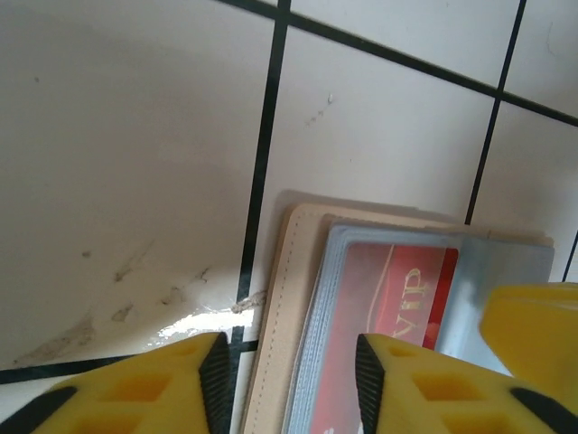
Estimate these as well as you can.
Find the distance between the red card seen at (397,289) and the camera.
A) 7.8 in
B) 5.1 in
B

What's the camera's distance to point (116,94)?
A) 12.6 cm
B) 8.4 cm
B

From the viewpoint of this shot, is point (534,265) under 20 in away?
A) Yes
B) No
A

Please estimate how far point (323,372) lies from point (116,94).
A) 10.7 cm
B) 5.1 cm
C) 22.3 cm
A

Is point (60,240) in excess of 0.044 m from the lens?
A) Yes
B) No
A

